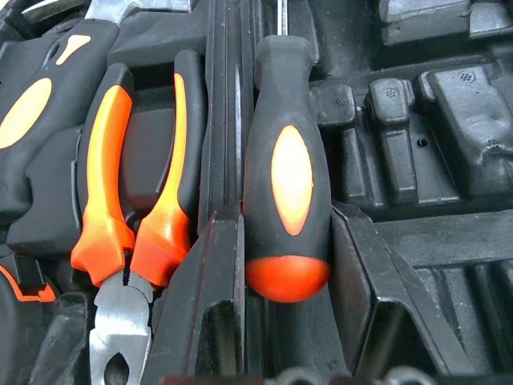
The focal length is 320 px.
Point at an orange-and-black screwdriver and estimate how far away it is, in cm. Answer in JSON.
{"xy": [288, 184], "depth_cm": 8.1}
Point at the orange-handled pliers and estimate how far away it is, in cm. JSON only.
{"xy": [104, 184], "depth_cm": 12.0}
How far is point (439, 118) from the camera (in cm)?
11.3
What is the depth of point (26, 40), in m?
0.178
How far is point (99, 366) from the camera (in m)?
0.099
